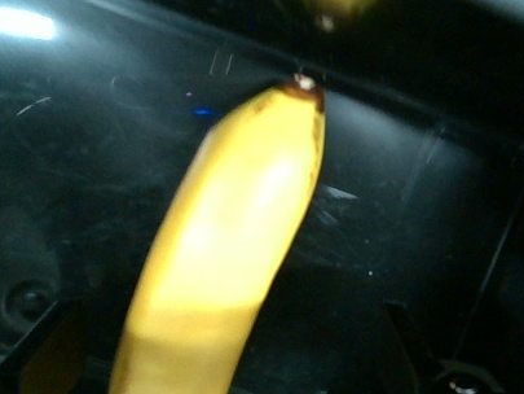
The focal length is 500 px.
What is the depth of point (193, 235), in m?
0.131
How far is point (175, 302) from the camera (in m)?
0.131
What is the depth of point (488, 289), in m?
0.180
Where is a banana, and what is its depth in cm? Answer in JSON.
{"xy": [234, 239], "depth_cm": 13.1}
